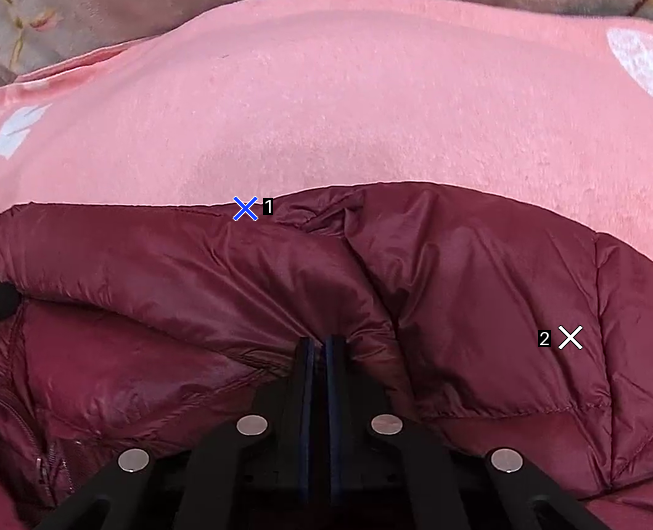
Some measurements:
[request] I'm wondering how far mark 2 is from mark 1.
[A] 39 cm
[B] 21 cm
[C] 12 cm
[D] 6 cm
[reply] [C] 12 cm
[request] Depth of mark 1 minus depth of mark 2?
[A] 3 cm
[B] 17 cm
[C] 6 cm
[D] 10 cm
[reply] [C] 6 cm
